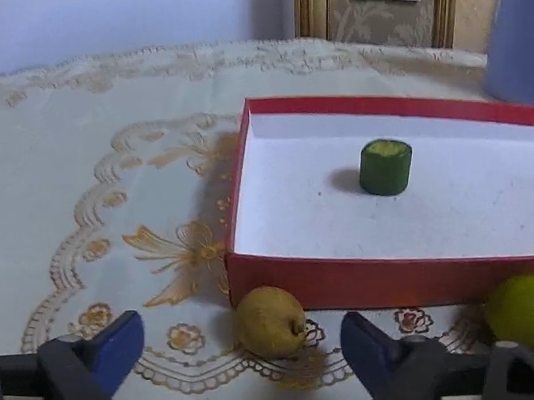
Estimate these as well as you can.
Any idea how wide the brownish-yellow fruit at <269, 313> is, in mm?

29 millimetres

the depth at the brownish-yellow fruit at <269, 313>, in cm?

16.4 centimetres

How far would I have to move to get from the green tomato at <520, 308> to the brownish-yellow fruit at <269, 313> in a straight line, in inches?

4.3 inches

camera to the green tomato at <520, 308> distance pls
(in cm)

14.9 centimetres

